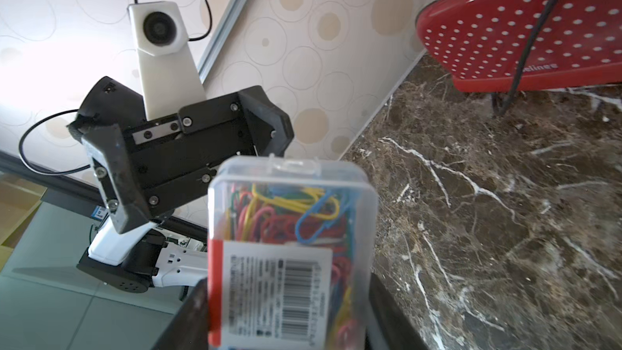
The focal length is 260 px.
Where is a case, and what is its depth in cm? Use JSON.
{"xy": [291, 211], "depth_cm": 7.5}
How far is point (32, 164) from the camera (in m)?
0.69
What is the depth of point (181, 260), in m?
0.50
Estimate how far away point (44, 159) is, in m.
0.69
